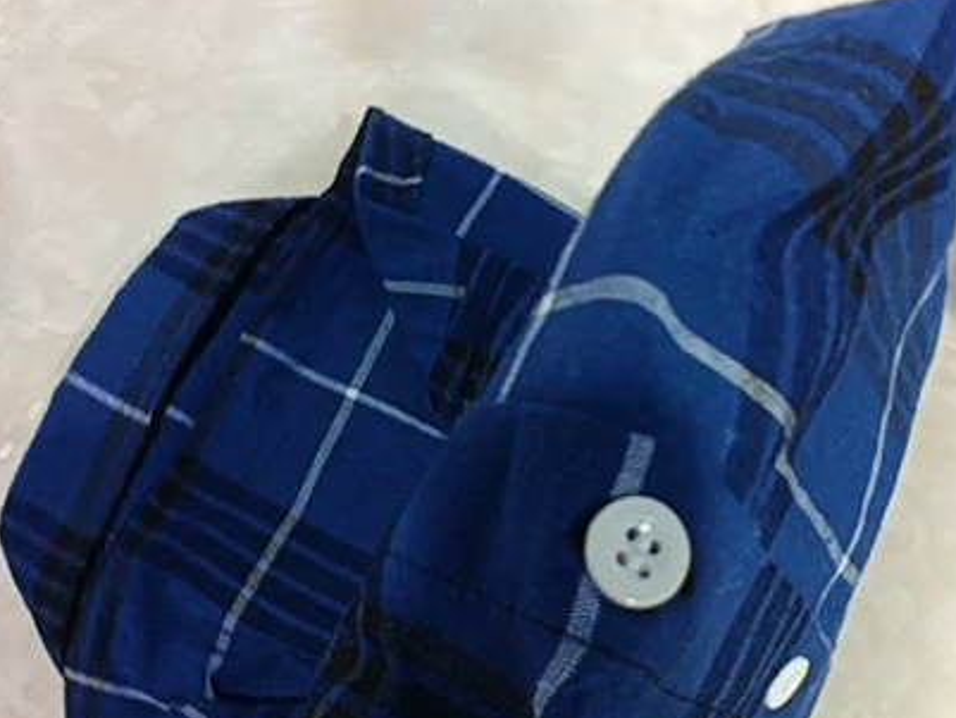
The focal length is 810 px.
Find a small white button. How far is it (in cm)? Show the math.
Pixel: (635, 540)
Endpoints: (637, 497), (637, 609)
Size in pixels = 609 − 497 = 112 px
Physical size ≈ 1.3 cm
Depth = focal length × physical size ÷ size in pixels = 810 × 1.3 ÷ 112 = 9.4 cm
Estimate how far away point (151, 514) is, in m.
0.23
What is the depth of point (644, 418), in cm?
9.8
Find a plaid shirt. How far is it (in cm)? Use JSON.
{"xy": [327, 454], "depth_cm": 24.3}
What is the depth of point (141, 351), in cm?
23.3
